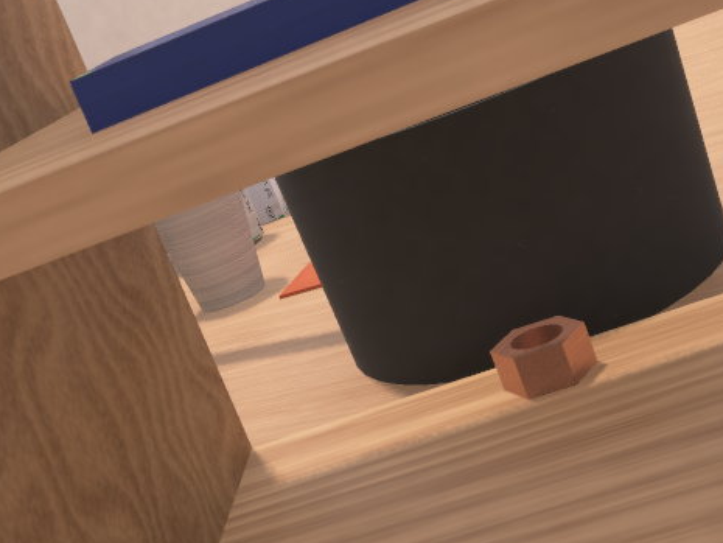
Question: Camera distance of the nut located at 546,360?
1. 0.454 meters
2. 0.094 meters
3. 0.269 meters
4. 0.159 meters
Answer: 1. 0.454 meters

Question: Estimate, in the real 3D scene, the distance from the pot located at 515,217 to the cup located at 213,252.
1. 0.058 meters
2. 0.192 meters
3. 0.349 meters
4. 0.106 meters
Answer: 3. 0.349 meters

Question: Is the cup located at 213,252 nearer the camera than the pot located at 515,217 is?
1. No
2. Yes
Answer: 1. No

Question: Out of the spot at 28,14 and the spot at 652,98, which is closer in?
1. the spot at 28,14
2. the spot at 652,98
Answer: 1. the spot at 28,14

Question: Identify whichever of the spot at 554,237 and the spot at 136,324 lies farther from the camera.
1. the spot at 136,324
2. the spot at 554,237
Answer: 2. the spot at 554,237

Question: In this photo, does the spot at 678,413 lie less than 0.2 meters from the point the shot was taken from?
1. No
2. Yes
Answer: 1. No

